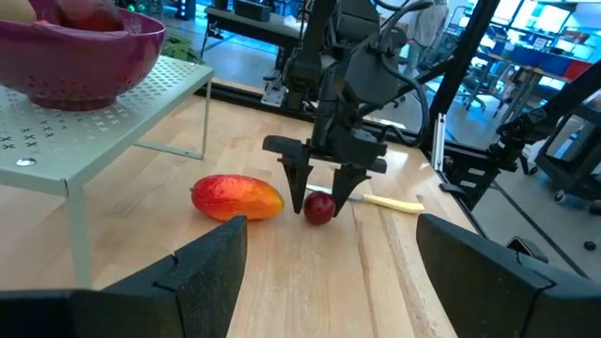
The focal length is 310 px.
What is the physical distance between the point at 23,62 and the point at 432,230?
25.6 centimetres

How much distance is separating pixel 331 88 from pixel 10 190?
40.7 cm

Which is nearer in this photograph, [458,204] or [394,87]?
[394,87]

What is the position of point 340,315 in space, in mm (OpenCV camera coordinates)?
(40, 152, 319)

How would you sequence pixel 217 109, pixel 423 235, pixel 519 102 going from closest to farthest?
1. pixel 423 235
2. pixel 217 109
3. pixel 519 102

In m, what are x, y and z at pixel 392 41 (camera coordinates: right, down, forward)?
(0.096, -0.141, 0.327)

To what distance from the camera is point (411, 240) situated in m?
0.461

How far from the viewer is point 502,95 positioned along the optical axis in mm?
4338

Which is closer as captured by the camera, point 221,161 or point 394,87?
point 394,87

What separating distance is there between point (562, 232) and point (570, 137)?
1515 millimetres

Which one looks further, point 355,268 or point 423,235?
point 355,268

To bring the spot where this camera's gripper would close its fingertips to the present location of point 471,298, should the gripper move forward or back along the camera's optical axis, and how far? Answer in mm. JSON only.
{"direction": "back", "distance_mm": 33}

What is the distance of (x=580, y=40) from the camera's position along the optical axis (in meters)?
3.799

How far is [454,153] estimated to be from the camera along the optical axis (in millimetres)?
817

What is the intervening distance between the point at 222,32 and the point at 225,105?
2.173 feet

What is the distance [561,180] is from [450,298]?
151.02 inches

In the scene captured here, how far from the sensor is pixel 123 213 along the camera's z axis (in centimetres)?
36.9

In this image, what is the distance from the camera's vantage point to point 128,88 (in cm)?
25.6

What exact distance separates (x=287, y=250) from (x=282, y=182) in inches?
6.09

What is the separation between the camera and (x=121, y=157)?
0.466 meters

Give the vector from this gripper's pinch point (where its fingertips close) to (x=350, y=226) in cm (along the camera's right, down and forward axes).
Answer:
(6.2, 6.3, 34.7)

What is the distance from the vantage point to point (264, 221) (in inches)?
16.55

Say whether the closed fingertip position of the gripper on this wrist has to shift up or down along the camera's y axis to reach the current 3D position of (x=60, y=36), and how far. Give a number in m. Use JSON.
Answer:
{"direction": "up", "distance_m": 0.103}

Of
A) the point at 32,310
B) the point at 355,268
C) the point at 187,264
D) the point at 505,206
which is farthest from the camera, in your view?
the point at 505,206

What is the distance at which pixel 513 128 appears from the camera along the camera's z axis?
2.577 feet

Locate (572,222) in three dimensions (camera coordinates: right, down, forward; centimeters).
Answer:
(234.9, 43.4, 262.0)

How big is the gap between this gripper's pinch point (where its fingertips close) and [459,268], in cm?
4.3
